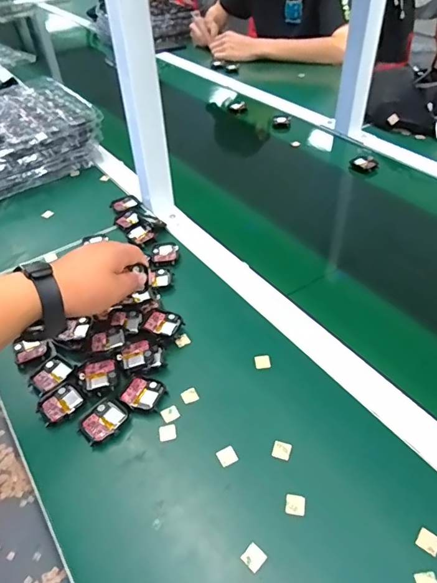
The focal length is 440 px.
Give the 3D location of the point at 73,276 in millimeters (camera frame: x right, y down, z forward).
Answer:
(-141, -14, 422)

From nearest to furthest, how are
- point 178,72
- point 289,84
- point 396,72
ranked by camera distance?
point 396,72 < point 289,84 < point 178,72

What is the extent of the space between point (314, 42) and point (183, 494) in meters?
1.258

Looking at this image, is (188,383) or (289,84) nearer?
(188,383)

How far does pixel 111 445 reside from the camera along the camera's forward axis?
1.389 ft

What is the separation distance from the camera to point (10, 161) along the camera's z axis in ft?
2.415

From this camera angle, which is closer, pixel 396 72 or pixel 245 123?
pixel 396 72

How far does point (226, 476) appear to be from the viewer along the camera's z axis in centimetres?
39.5

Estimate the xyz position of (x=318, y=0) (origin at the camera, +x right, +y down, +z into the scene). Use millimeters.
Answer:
(297, -864, 1295)

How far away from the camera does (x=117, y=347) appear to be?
0.480 metres

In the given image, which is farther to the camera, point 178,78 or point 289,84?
point 178,78

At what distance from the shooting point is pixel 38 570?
0.985 metres

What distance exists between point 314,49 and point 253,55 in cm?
17.5

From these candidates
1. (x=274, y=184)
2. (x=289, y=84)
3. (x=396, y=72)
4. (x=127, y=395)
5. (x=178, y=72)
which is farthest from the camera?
(x=274, y=184)

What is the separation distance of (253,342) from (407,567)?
0.251 m

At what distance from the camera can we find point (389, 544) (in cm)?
34.8

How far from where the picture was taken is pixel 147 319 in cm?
51.4

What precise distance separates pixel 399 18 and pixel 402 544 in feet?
8.124

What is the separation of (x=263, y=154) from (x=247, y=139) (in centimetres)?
8.8

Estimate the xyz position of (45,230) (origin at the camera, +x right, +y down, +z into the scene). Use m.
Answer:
(-0.283, -0.100, 0.715)

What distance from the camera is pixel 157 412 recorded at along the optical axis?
0.443m

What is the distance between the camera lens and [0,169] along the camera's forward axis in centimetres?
73.3

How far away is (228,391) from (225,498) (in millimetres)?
109
